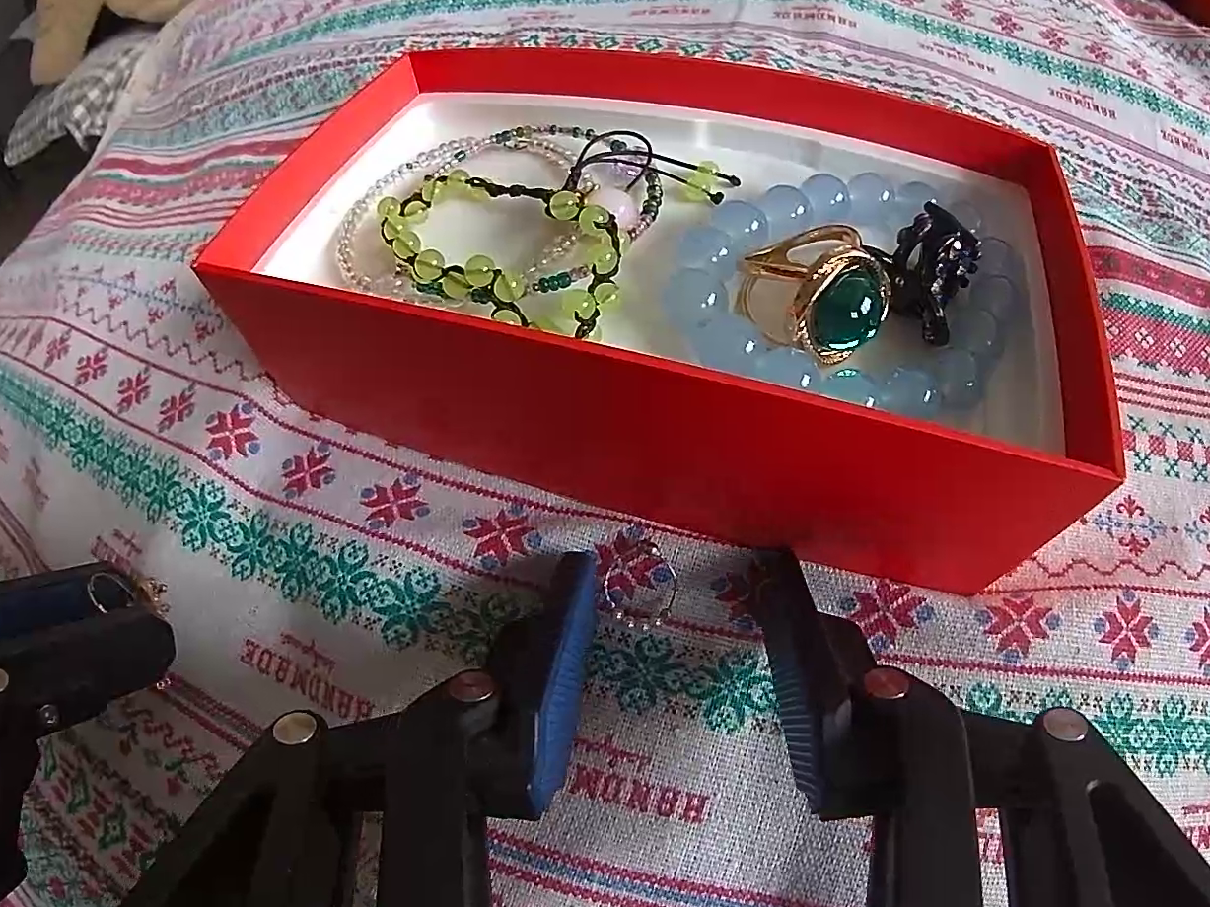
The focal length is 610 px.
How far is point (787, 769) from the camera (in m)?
0.095
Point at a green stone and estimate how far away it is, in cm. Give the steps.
Pixel: (846, 314)
Edges: (844, 272), (844, 351)
Apparent size = 351 - 272 = 79 px
Actual size ~ 1.4 cm
Depth = focal length * actual size / apparent size = 610 * 1.4 / 79 = 10.8 cm
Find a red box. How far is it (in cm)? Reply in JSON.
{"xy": [742, 460], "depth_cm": 9.5}
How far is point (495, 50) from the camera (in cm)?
13.8
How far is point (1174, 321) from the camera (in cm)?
15.2
